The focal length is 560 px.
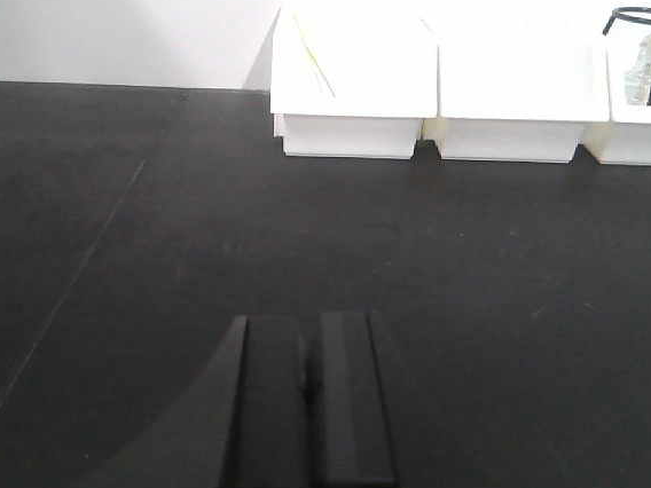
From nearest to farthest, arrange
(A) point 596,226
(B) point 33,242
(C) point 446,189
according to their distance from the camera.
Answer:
(B) point 33,242
(A) point 596,226
(C) point 446,189

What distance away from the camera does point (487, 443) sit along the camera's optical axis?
0.968 ft

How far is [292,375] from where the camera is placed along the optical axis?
98mm

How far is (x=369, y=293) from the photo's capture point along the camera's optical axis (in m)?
0.388

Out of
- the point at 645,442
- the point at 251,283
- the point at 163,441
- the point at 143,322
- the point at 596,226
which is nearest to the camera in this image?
the point at 163,441

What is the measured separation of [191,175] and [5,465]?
30.6cm

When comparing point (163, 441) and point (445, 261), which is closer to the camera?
point (163, 441)

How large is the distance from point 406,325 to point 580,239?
189 millimetres

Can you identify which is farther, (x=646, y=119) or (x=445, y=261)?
(x=646, y=119)

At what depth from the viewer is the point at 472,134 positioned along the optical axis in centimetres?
55.6

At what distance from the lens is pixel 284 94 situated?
1.703 feet

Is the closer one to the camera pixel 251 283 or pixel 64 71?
pixel 251 283

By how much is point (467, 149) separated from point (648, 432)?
0.325 m

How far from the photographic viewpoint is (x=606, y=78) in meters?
0.543

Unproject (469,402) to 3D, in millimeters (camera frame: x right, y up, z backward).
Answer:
(78, -86, -316)

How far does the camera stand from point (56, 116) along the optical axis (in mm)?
633

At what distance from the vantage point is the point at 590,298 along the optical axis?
0.400m

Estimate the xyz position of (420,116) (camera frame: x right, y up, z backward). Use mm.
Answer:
(88, 119, -524)

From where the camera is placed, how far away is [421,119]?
1.794 ft

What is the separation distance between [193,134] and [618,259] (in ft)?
1.372

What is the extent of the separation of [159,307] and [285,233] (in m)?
0.121

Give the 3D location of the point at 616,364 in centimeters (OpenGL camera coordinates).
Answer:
(17.2, -7.1, -34.9)

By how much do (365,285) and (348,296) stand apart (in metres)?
0.017
